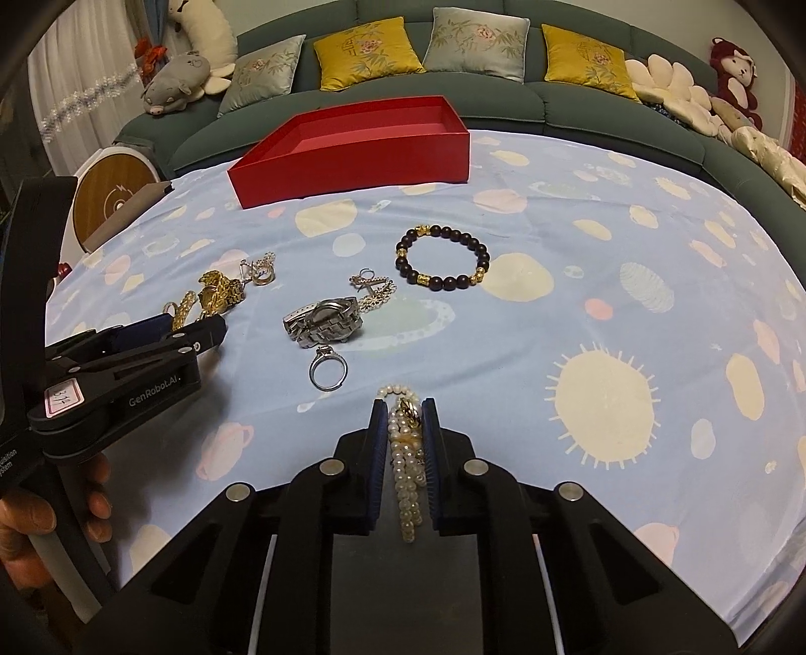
Question: width of the silver watch less than 50 mm?
[A] No
[B] Yes
Answer: B

Question: Judging by the image, which way, down or up, should the silver watch go to reach the red box at 398,139?
[A] down
[B] up
Answer: B

Question: The silver watch is where the red box at 398,139 needs to go. Does it have to move closer to the camera or farther from the camera?
[A] closer
[B] farther
Answer: A

